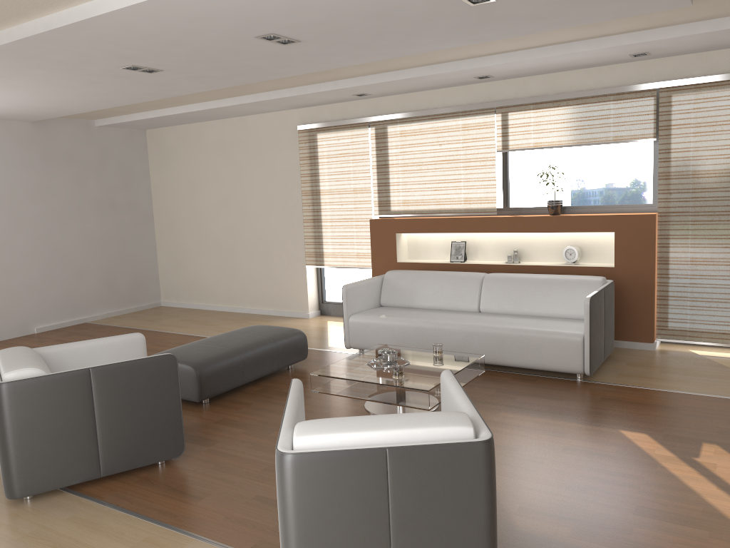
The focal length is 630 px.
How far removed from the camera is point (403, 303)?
617 centimetres

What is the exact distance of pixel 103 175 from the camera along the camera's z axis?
8337 millimetres

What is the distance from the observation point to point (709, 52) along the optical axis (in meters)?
5.16

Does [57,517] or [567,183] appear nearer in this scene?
[57,517]

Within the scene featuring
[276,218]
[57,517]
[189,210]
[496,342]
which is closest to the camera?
[57,517]

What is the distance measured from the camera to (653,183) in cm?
571

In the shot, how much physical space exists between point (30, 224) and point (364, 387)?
5.44m

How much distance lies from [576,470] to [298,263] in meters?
4.96

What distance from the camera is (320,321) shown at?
7538mm

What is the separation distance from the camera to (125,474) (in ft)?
11.7

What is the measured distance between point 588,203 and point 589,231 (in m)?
0.43

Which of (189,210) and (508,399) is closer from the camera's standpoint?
(508,399)

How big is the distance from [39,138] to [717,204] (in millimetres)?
7310

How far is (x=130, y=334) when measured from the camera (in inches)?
162

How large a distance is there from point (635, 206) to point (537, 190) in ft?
3.08

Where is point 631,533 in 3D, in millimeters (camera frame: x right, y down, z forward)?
(1146, 1115, 2721)

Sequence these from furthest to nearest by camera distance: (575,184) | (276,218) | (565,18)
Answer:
(276,218) → (575,184) → (565,18)

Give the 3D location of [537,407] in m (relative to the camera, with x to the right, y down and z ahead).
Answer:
(1.17, 0.91, 4.31)

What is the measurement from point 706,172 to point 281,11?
3.80m

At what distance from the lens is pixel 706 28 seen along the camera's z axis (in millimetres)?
4465

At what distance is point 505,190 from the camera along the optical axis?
254 inches

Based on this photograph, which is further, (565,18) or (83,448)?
(565,18)

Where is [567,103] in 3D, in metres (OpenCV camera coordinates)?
(1.85, -1.56, 5.79)
